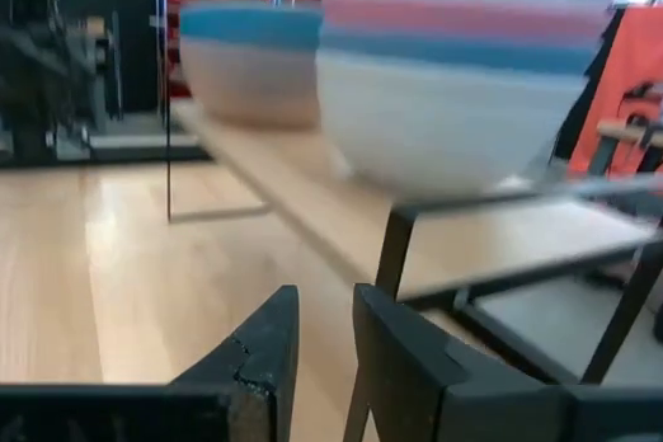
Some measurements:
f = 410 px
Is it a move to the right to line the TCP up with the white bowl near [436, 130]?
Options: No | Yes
Yes
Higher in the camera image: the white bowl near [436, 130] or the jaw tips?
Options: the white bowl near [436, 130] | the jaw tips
the white bowl near [436, 130]
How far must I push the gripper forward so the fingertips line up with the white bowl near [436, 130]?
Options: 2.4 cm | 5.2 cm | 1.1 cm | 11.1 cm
11.1 cm
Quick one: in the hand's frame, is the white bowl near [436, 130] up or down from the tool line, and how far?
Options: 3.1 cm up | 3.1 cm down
3.1 cm up
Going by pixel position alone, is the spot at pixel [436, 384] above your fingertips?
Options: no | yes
no
